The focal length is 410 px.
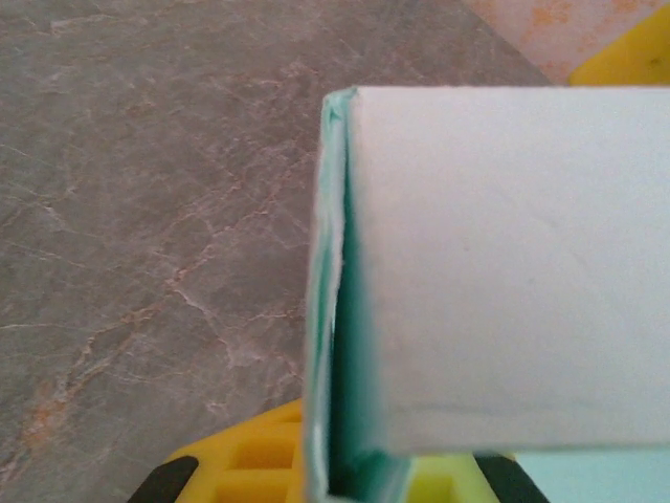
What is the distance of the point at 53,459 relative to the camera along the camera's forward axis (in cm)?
12.5

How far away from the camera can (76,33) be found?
0.742ft

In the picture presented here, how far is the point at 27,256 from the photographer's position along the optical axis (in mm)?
154

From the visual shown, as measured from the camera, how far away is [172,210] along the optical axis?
0.189m

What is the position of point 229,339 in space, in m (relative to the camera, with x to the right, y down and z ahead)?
(-0.041, 0.035, 0.167)

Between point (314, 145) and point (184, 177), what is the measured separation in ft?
0.280

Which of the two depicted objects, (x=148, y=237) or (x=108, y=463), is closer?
(x=108, y=463)

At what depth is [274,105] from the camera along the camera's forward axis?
259mm

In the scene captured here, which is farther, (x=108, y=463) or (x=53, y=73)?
(x=53, y=73)

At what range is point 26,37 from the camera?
21.1cm

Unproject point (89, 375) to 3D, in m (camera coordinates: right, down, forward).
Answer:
(-0.083, 0.042, 0.141)

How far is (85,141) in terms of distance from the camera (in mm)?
190

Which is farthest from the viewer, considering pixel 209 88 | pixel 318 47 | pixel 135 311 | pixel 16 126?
pixel 318 47

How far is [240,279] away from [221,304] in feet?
0.050

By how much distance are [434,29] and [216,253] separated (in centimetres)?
37.4

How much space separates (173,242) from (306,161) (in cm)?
9.5

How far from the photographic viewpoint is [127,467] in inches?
5.16
